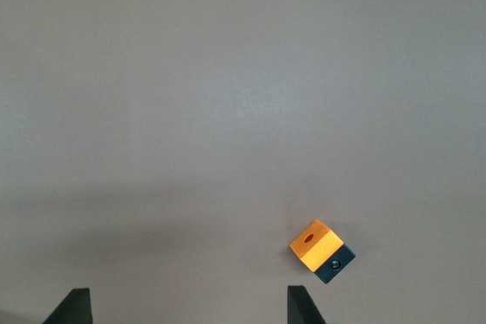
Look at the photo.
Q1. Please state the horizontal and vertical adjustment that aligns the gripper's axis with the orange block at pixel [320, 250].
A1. Right 19.5 cm; down 11.7 cm

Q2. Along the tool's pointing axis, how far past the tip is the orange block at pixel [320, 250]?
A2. About 37.7 cm

